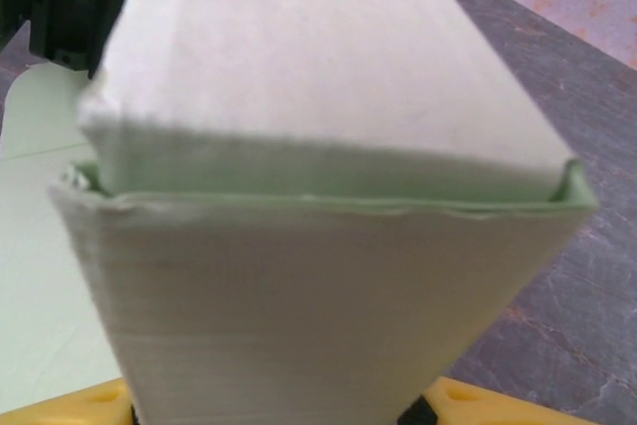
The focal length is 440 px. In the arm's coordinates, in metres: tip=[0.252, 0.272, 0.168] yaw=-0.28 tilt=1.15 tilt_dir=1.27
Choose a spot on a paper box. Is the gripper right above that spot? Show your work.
Paper box: at (334, 299)
Where the gripper would land: (283, 393)
Gap right in the picture ≈ 0.004 m
Gap up in the picture ≈ -0.007 m (as if seen from straight overhead; perspective puts the point's pixel above the landing spot)
Picture right, in the arm's axes = (cos(yaw), sin(yaw)) = (cos(-0.28), sin(-0.28)) = (0.961, -0.276)
Picture up, in the arm's axes = (-sin(yaw), cos(yaw)) = (0.276, 0.961)
Move = gap right × picture right + gap up × picture up = 0.004 × (0.961, -0.276) + (-0.007) × (0.276, 0.961) = (0.002, -0.008) m
Target = tip + move = (0.252, 0.272) + (0.002, -0.008) = (0.254, 0.264) m
Length of the move = √(0.002² + (-0.008)²) = 0.008 m
Lined up (within 0.02 m)? 0.008 < 0.02, so yes
